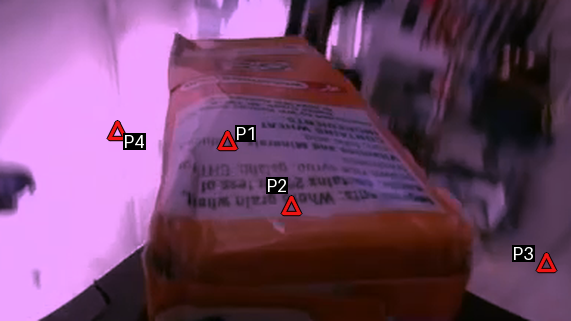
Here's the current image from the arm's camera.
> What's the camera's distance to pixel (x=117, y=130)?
About 289.5 centimetres.
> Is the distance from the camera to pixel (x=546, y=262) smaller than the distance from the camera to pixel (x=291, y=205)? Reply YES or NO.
NO.
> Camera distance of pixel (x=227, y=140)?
About 7.4 centimetres.
